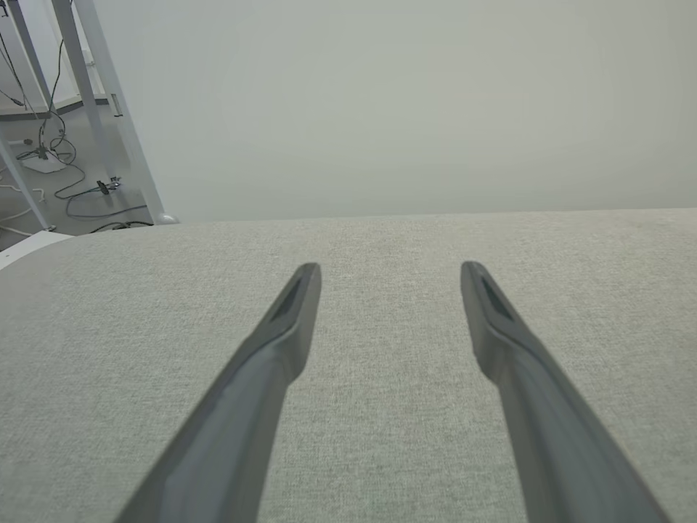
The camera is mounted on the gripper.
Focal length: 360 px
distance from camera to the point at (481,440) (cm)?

It's 18.1 cm away.

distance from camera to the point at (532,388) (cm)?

It's 6.7 cm away.

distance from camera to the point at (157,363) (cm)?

It's 23.7 cm away.

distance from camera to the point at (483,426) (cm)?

It's 18.7 cm away.

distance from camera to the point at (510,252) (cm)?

It's 31.8 cm away.

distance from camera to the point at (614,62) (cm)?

It's 48.0 cm away.

